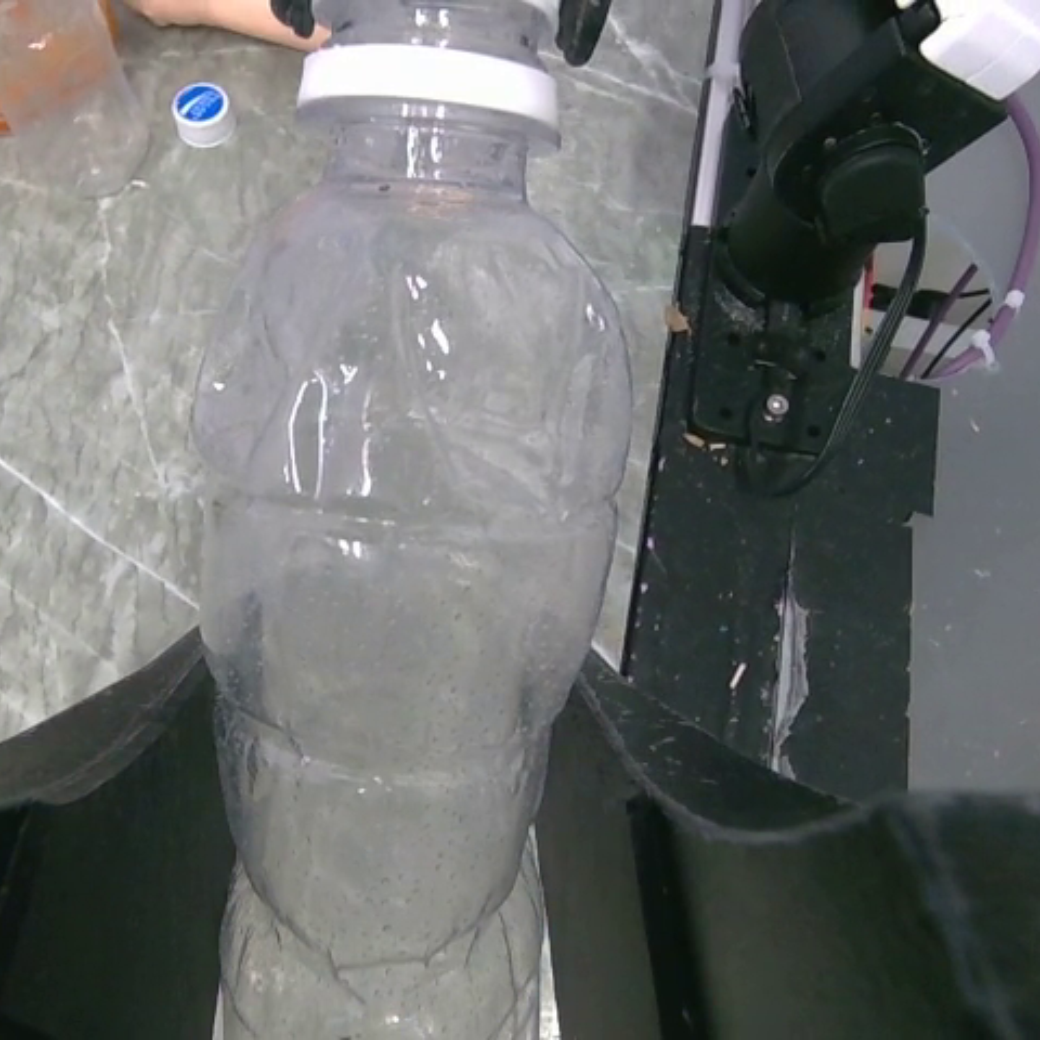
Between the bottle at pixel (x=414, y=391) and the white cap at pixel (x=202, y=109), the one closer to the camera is the bottle.
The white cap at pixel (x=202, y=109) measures 3.0 centimeters across.
